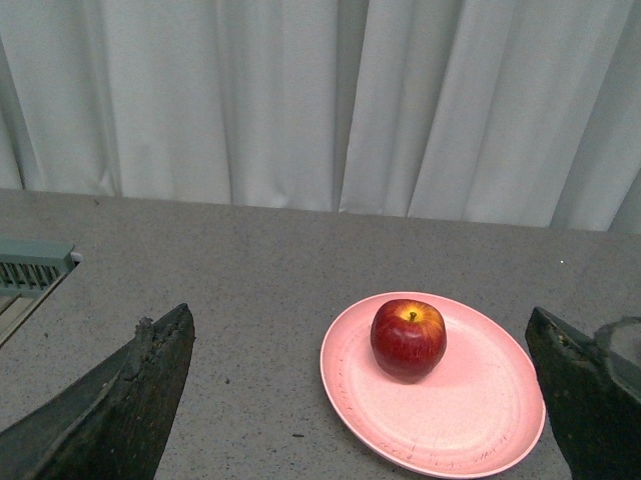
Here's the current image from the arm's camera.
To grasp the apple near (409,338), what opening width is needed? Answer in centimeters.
about 7.5 cm
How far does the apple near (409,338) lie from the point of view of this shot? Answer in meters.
about 0.390 m
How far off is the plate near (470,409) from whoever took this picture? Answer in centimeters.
about 39.9 cm
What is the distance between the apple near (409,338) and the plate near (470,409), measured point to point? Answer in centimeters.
about 9.8 cm
